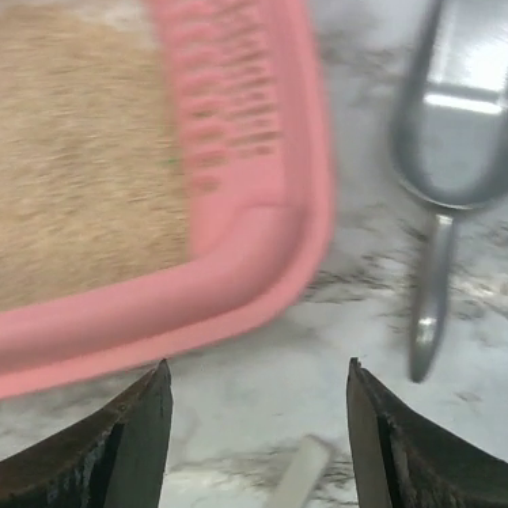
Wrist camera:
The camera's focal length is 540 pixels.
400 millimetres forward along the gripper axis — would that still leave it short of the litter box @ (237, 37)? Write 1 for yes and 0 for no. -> 0
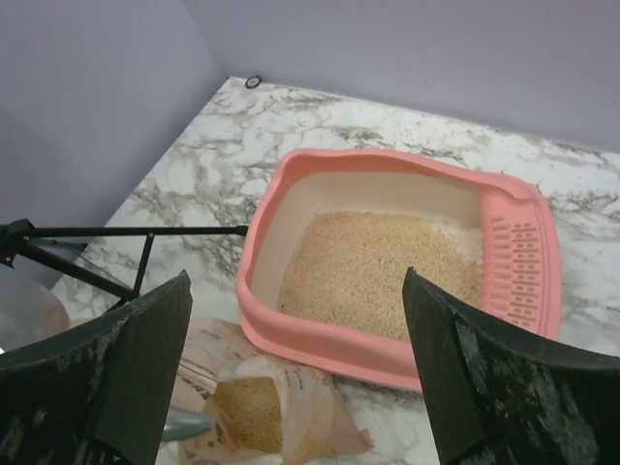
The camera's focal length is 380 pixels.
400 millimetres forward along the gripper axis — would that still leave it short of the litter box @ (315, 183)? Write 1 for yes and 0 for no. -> 0
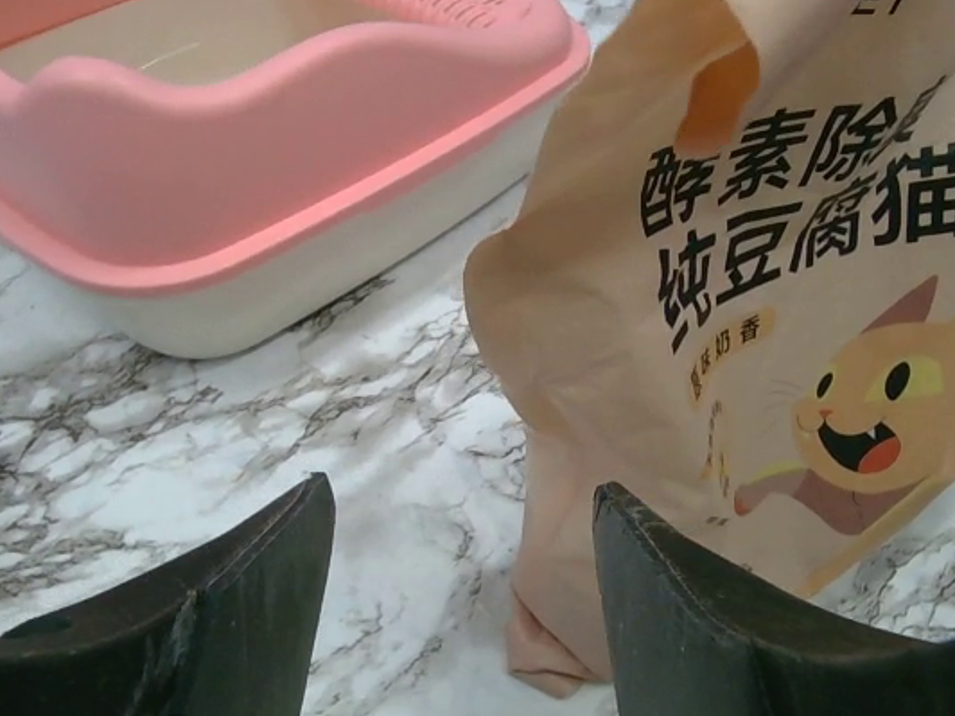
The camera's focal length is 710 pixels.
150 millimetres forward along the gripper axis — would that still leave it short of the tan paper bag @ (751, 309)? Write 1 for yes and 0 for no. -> 0
